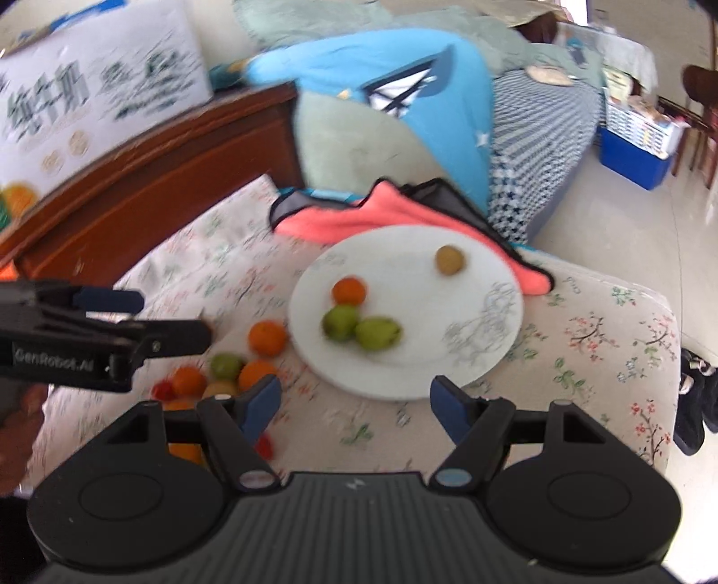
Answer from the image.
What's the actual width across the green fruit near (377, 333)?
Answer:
Something like 3.5 cm.
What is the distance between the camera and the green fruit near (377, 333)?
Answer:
Roughly 24.7 cm from the viewpoint.
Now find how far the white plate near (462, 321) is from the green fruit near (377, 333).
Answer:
I'd say 7.8 cm.
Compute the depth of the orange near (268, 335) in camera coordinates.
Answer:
It's about 26.7 cm away.
